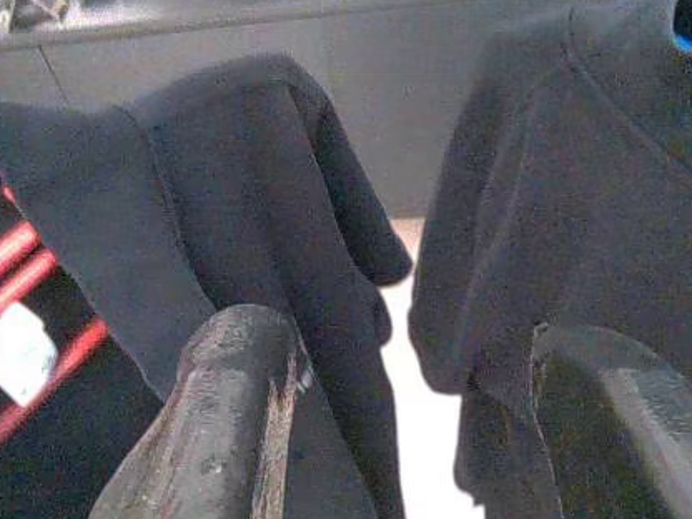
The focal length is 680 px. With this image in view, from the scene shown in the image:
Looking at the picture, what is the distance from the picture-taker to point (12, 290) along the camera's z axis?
0.27m

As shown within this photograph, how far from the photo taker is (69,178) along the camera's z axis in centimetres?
24.7

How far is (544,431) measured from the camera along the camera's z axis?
9.7cm

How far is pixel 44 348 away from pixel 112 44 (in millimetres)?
698

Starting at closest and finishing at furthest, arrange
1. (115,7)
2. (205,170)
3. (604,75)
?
(604,75) < (205,170) < (115,7)

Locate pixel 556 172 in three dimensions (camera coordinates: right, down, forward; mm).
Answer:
(84, -35, 270)

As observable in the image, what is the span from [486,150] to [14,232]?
0.661 ft

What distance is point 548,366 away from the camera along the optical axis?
9.4cm

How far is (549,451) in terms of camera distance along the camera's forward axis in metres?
0.10

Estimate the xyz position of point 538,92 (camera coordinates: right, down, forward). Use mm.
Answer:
(74, -65, 263)

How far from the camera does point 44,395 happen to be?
29.2 cm

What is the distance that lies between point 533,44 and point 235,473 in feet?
0.77

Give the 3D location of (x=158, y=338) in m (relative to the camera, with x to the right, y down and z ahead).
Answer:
(-0.072, 0.030, 0.259)

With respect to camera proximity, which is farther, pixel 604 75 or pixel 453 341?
pixel 453 341

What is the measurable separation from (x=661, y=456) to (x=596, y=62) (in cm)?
20.4

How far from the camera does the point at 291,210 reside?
1.213 ft

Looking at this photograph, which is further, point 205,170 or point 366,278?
point 366,278

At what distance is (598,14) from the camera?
0.24 meters

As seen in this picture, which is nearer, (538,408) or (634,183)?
(538,408)

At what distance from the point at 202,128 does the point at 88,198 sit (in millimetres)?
71

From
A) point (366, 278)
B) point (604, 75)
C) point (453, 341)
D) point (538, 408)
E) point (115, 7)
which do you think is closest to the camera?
point (538, 408)

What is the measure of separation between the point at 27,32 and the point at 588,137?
85.2 centimetres

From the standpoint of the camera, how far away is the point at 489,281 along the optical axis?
1.082 feet
